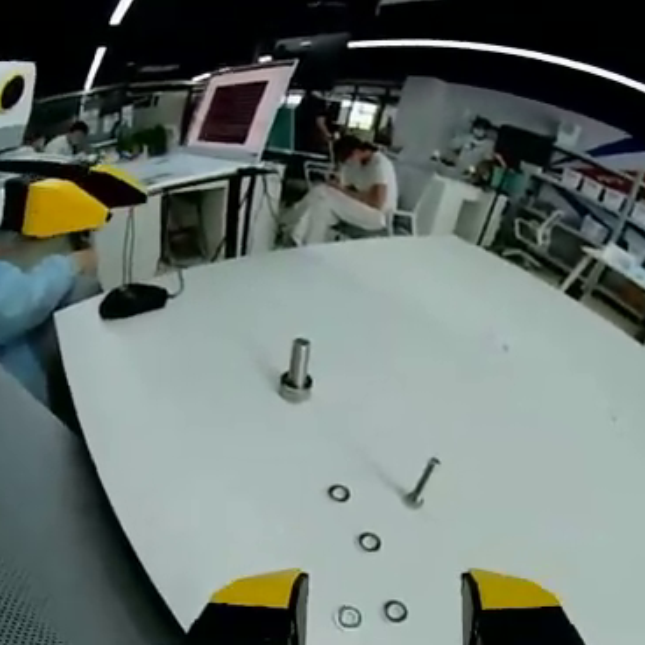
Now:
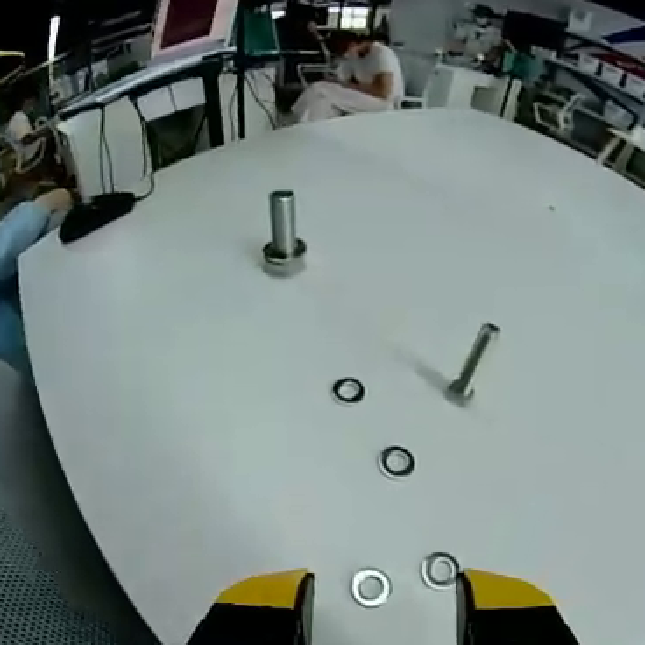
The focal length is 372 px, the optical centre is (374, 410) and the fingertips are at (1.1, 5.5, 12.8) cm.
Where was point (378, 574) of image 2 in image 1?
[352, 610]
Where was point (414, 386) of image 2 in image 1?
[384, 494]
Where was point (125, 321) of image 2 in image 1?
[166, 412]
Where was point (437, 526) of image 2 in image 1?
[396, 585]
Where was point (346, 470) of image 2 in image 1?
[332, 545]
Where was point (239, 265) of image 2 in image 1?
[258, 384]
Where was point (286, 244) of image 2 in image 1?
[299, 378]
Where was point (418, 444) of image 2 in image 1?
[384, 532]
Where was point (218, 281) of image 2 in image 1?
[242, 394]
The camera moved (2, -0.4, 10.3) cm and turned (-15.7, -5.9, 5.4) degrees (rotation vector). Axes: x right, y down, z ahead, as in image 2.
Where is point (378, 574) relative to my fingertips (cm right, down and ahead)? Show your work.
Match in image 1: (352, 610)
Lens distortion: too large to triangulate
Depth by eye: about 16.4 cm
Right of the camera: about 0.2 cm
Down from the camera: about 7.8 cm
Offset = (right, down, depth) - fingertips = (0.2, 7.8, 16.4) - (1.1, 5.5, 12.8) = (-0.9, 2.3, 3.6) cm
Is that point where the fingertips would close? no
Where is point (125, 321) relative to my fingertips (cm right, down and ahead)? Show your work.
Match in image 1: (166, 412)
Lens distortion: too large to triangulate
Depth by eye: about 23.7 cm
Right of the camera: about -19.5 cm
Down from the camera: about -6.9 cm
Offset = (right, down, depth) - fingertips = (-19.5, -6.9, 23.7) - (1.1, 5.5, 12.8) = (-20.6, -12.4, 10.9) cm
Is that point where the fingertips would close? no
